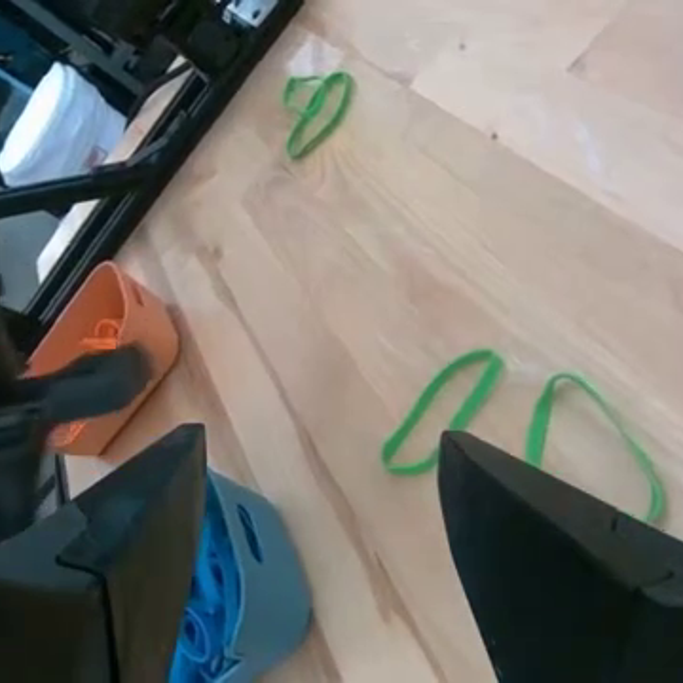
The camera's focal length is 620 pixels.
distance from fingertips to the orange basket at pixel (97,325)?
a. 44.4 centimeters b. 11.0 centimeters c. 89.5 centimeters d. 22.1 centimeters
-> a. 44.4 centimeters
